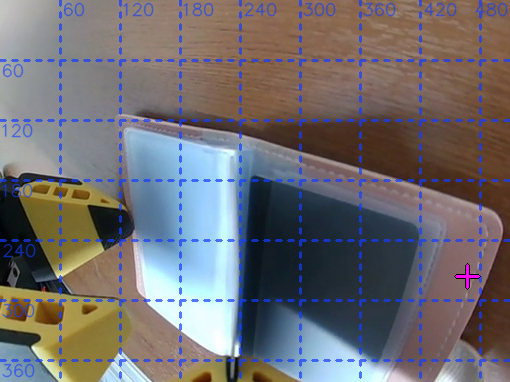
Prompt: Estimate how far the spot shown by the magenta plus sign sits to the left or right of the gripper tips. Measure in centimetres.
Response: 5.3 to the right

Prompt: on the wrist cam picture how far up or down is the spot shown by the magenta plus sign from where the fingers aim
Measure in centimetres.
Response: 3.2 up

